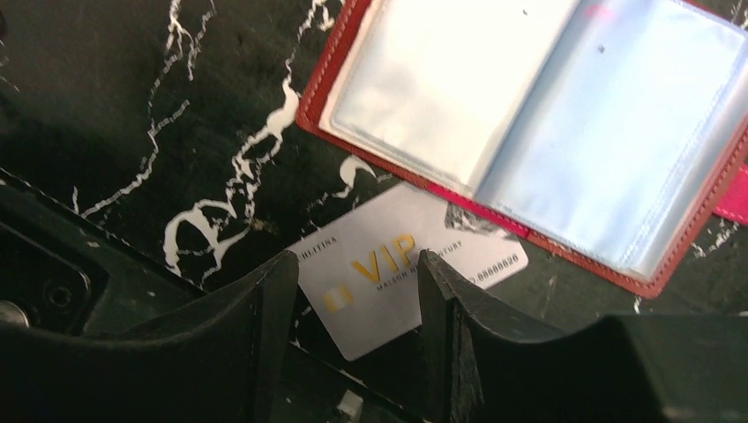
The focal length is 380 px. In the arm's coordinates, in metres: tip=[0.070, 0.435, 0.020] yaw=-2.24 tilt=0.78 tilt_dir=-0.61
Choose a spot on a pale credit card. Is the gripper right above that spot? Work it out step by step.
Pale credit card: pixel (359, 255)
Going straight down, the gripper lands at: (355, 258)
Offset right in the picture ≈ 0.002 m
Offset up in the picture ≈ 0.001 m
Picture right, in the arm's axes = (cos(yaw), sin(yaw)) = (cos(-2.24), sin(-2.24)) = (-0.620, -0.784)
Picture up, in the arm's axes = (-sin(yaw), cos(yaw)) = (0.784, -0.620)
Move = offset right × picture right + offset up × picture up = 0.002 × (-0.620, -0.784) + 0.001 × (0.784, -0.620) = (0.000, -0.002) m
Goal = tip + move = (0.070, 0.435) + (0.000, -0.002) = (0.070, 0.433) m
Length of the move = √(0.000² + (-0.002)²) = 0.002 m
Lined up (within 0.02 m)? 0.002 < 0.02, so yes
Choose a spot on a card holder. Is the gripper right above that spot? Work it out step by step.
Card holder: pixel (587, 150)
Going straight down, the gripper lands at: (355, 258)
Offset right in the picture ≈ 0.084 m
Offset up in the picture ≈ 0.042 m
Picture right, in the arm's axes = (cos(yaw), sin(yaw)) = (cos(-2.24), sin(-2.24)) = (-0.620, -0.784)
Picture up, in the arm's axes = (-sin(yaw), cos(yaw)) = (0.784, -0.620)
Move = offset right × picture right + offset up × picture up = 0.084 × (-0.620, -0.784) + 0.042 × (0.784, -0.620) = (-0.019, -0.092) m
Goal = tip + move = (0.070, 0.435) + (-0.019, -0.092) = (0.051, 0.343) m
Length of the move = √((-0.019)² + (-0.092)²) = 0.094 m
Lined up (within 0.02 m)? 0.094 ≥ 0.02, so no
